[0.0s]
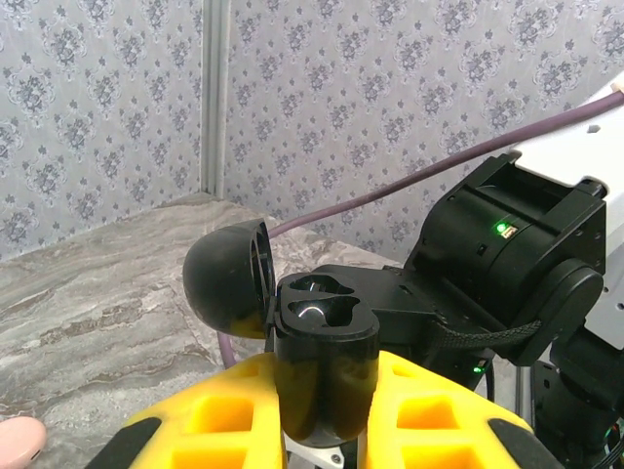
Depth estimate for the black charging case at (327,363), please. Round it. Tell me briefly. The camera is 7 cm from the black charging case at (327,363).
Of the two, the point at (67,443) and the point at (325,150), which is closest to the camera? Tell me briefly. The point at (67,443) is the nearer one.
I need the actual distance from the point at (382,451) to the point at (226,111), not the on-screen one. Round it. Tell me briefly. It comes to 92 cm.
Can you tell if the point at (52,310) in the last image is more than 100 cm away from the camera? No.
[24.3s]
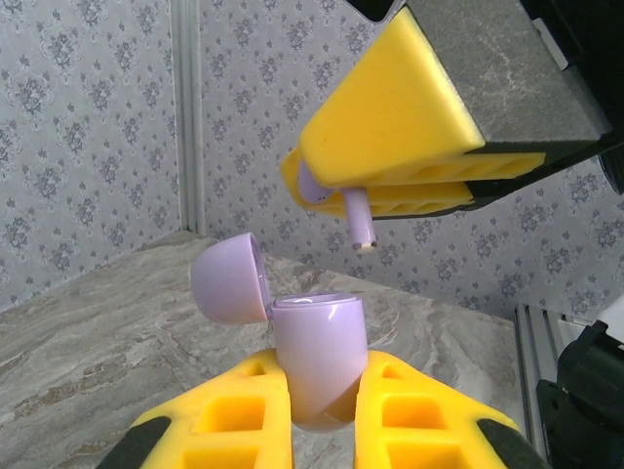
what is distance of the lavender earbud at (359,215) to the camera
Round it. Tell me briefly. 10 cm from the camera.
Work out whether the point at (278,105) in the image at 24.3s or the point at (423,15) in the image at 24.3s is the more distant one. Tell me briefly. That would be the point at (278,105) in the image at 24.3s.
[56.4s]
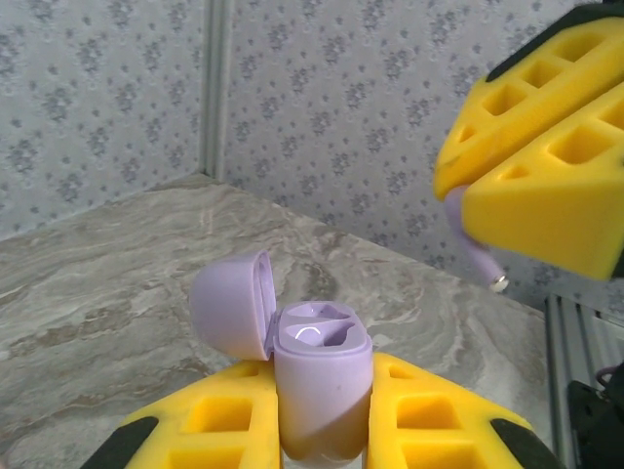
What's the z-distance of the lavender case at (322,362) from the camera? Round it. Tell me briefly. Close to 7 cm.
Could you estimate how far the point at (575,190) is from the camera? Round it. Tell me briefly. Looks like 8 cm.
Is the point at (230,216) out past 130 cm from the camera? No.
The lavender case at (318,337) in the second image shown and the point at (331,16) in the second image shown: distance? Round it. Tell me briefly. Best guess: 75 cm.
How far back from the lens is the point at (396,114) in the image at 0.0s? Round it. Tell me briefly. It's about 73 cm away.
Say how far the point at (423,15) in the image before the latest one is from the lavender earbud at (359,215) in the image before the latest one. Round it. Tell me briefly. It's about 5 cm.
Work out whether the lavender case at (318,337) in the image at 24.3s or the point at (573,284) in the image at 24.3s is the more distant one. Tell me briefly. I think the point at (573,284) in the image at 24.3s.
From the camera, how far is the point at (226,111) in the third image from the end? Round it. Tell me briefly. I'd say 90 cm.
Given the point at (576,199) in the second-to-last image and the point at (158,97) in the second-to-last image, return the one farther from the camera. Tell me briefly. My answer is the point at (158,97) in the second-to-last image.
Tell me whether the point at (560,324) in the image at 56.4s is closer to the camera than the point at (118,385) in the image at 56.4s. No.
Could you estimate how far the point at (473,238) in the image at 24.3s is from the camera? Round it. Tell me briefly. Somewhere near 70 cm.
